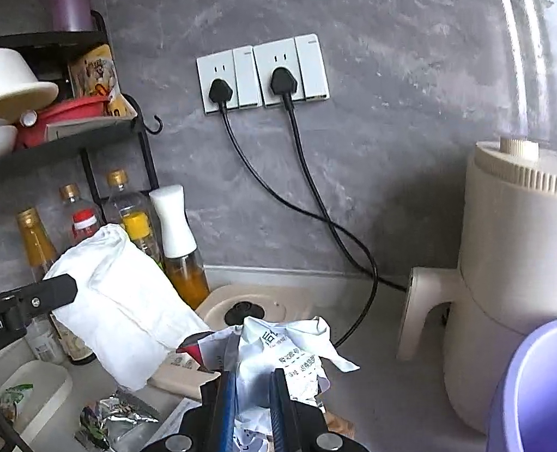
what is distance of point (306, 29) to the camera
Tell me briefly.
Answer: Measured from the camera, point (306, 29) is 38.2 centimetres away.
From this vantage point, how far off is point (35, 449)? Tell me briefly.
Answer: The camera sees point (35, 449) at a depth of 26.0 centimetres.
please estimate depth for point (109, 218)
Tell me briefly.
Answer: Relative to the camera, point (109, 218) sits at a depth of 49.2 centimetres.
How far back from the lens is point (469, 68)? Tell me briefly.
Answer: From the viewpoint of this photo, point (469, 68) is 33.3 centimetres away.
